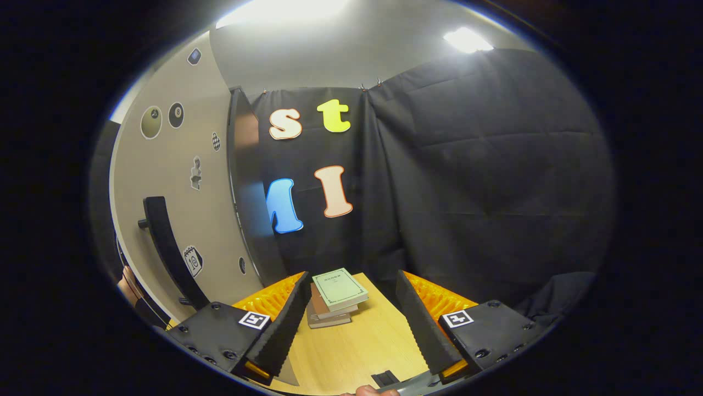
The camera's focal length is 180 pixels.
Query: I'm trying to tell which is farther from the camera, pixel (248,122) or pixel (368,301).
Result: pixel (368,301)
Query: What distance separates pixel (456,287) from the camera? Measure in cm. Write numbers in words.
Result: sixty-three centimetres
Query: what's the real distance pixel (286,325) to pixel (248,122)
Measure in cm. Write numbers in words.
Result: sixty-three centimetres
